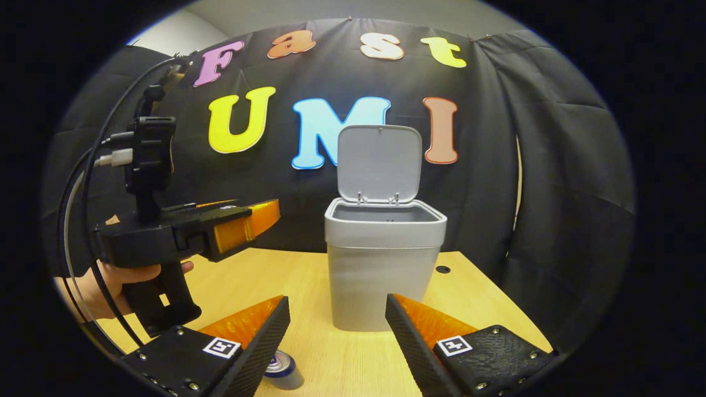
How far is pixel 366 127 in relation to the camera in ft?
1.399

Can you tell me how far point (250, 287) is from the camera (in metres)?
0.457

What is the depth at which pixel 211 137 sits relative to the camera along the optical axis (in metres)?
0.608

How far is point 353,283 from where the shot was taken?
12.33 inches

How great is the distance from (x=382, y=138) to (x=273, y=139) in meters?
0.434

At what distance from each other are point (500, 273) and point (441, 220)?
81.0 centimetres

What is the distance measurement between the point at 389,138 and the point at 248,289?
580 mm

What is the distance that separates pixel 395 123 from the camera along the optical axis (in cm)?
67.0

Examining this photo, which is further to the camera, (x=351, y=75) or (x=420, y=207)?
(x=351, y=75)

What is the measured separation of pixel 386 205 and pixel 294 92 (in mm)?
591

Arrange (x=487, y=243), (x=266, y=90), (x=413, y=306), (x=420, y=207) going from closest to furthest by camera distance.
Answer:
1. (x=413, y=306)
2. (x=420, y=207)
3. (x=266, y=90)
4. (x=487, y=243)

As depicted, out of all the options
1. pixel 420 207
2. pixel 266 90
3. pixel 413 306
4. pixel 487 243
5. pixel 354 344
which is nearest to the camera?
pixel 413 306

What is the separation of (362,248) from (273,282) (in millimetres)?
377

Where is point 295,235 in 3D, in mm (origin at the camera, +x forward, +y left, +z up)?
(726, 219, -157)

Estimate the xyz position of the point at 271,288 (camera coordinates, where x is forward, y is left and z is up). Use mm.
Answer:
(473, 226, -285)

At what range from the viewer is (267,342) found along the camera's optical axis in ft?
0.253

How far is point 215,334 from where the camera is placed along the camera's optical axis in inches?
2.49

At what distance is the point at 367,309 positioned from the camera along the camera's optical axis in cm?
32.5

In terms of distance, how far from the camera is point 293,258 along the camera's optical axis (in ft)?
2.235

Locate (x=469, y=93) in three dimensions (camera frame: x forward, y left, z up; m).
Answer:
(0.656, -0.532, 0.545)

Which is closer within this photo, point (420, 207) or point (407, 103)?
point (420, 207)

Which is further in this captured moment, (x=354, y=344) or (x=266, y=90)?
(x=266, y=90)

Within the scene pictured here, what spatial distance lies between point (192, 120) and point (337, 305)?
95.0cm
